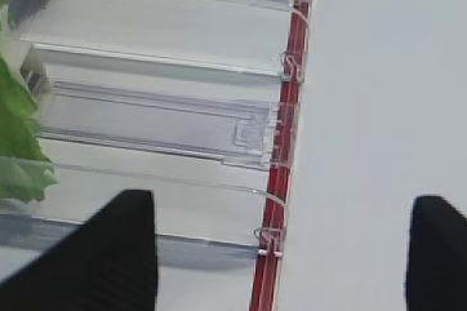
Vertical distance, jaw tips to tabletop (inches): 6.6
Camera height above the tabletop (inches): 11.1
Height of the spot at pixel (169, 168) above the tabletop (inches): 0.0
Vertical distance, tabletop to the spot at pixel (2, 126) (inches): 2.2
